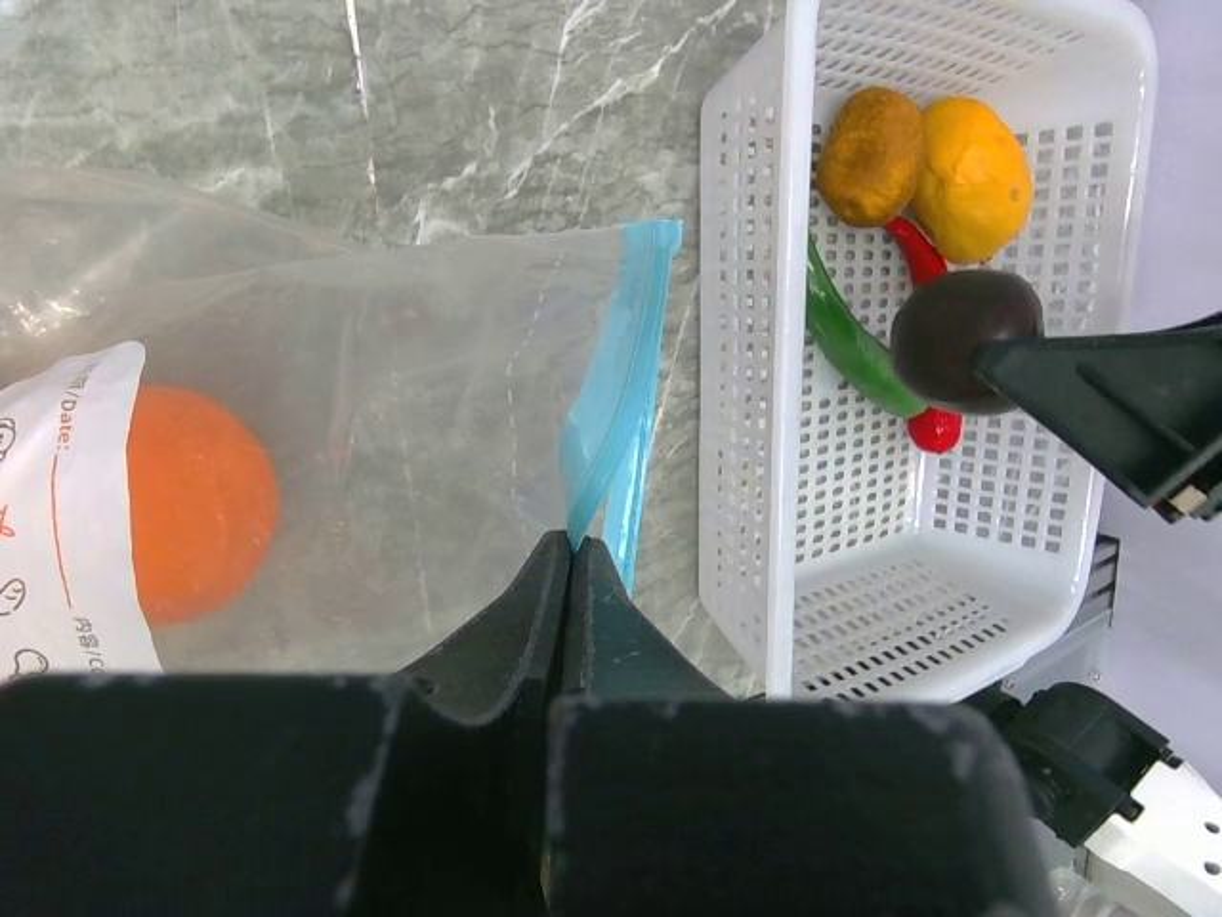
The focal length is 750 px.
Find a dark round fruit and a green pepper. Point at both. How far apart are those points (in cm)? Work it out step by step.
Dark round fruit: at (965, 310), depth ≈ 30.1 cm
Green pepper: at (850, 348), depth ≈ 41.3 cm
Gap across the image ≈ 1.1 cm
Depth gap = 41.3 − 30.1 = 11.2 cm
Distance = √(gap across the image² + depth gap²) = √(1.1² + 11.2²) = 11.3 cm
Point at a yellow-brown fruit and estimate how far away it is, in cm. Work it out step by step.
Position in the image: (871, 161)
Edges: (825, 141), (919, 173)
Size in the image = √((919 − 825)² + (173 − 141)²) = 99 px
Real size ≈ 5.1 cm
Depth = focal length × real size / size in the image = 750 × 5.1 / 99 = 38.6 cm
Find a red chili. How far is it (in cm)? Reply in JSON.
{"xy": [936, 430], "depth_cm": 46.6}
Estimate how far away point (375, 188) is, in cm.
29.7
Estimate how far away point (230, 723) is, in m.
0.03
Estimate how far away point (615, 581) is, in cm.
11.6
